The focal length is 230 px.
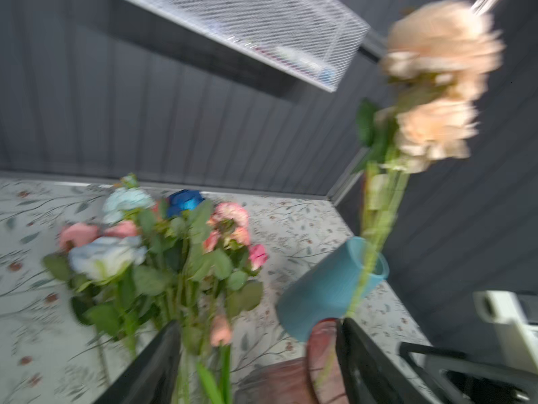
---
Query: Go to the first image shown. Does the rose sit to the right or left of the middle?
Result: Left.
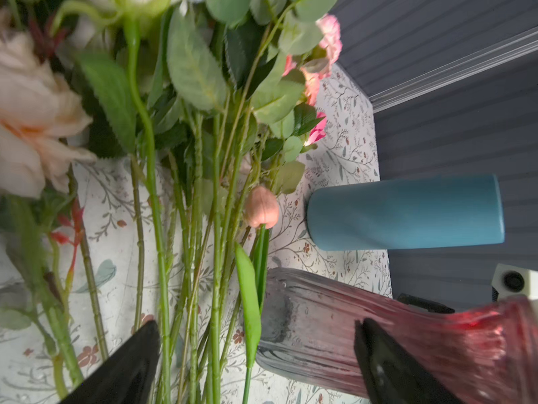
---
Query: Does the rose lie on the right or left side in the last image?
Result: Left.
